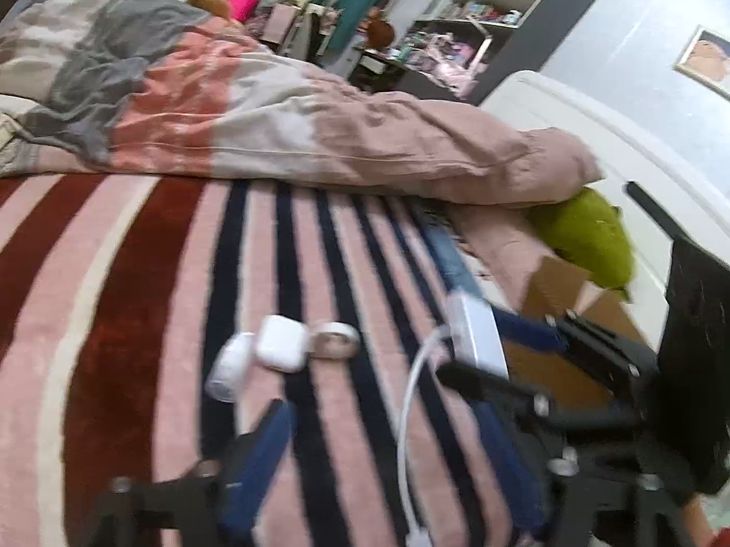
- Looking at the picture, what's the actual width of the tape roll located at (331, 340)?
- roughly 0.045m
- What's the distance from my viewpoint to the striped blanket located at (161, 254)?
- About 0.267m.
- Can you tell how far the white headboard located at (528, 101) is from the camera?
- Estimated at 1.068m.
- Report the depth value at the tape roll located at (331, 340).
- Close to 0.288m.
